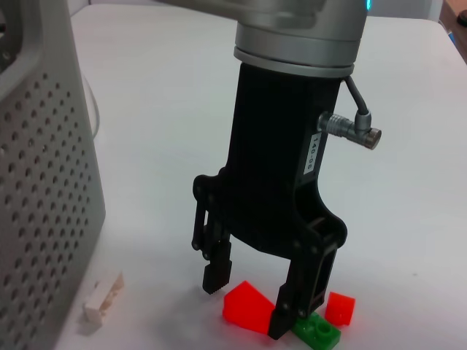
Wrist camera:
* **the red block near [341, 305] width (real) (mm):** 16
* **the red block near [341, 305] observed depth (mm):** 273
